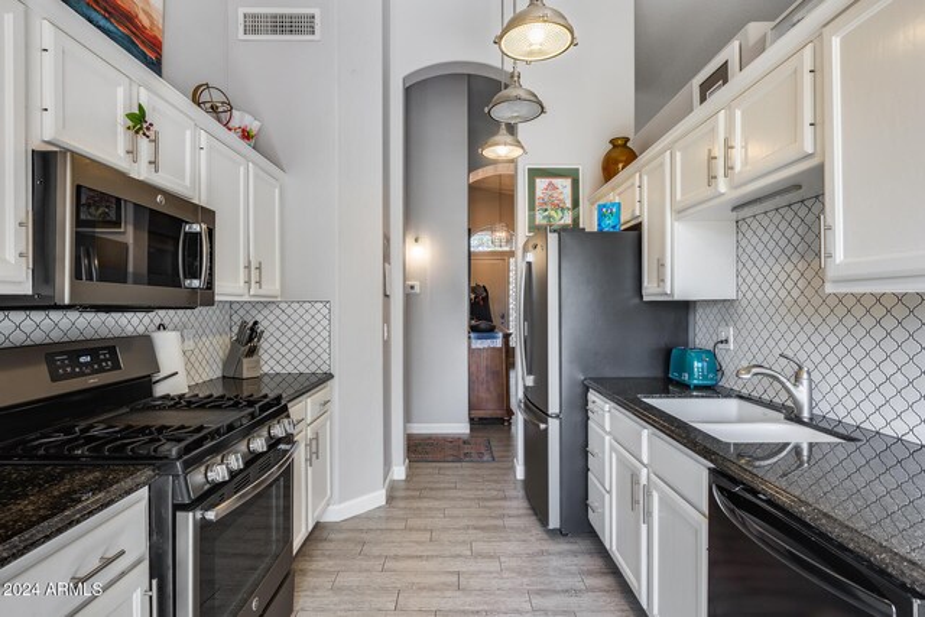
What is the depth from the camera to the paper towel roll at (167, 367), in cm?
223.6
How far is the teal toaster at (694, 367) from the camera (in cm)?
253.3
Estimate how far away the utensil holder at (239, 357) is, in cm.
288.9
